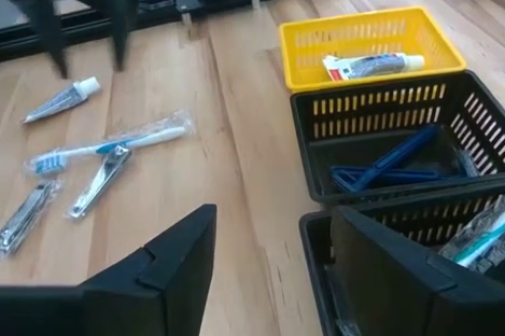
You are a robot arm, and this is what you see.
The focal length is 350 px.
Operator: Swiping the white toothpaste tube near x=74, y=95 toward the gripper: right or left, from the camera's view?
Robot: Right
Operator: After a horizontal flip of this frame, like a selfie preview, where would the black basket near x=356, y=120 appear: right or left?
Robot: Left
Operator: Which half, bottom or top, does the white toothpaste tube occupy after the frame is given a three-quarter turn clockwise?
Robot: Bottom
